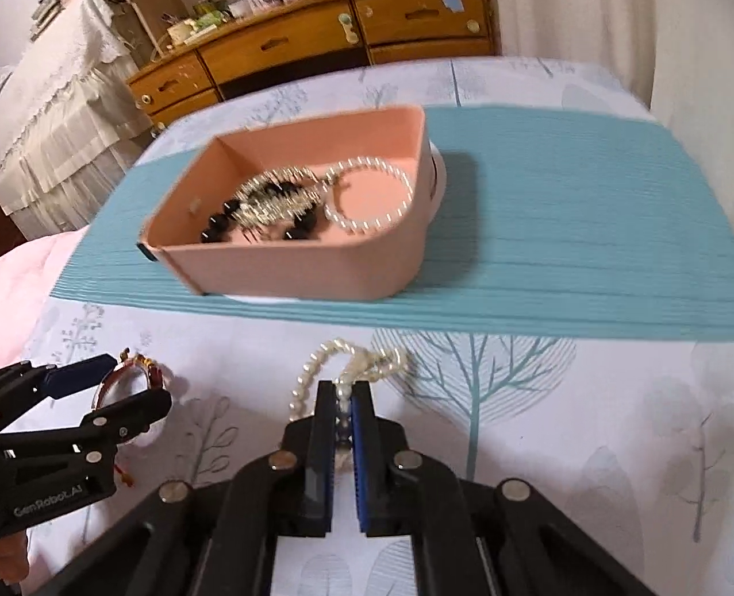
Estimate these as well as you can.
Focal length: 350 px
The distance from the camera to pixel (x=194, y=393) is 17.4 cm.
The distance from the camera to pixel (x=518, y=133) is 24.0 cm.
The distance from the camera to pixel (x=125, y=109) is 94.8 cm.
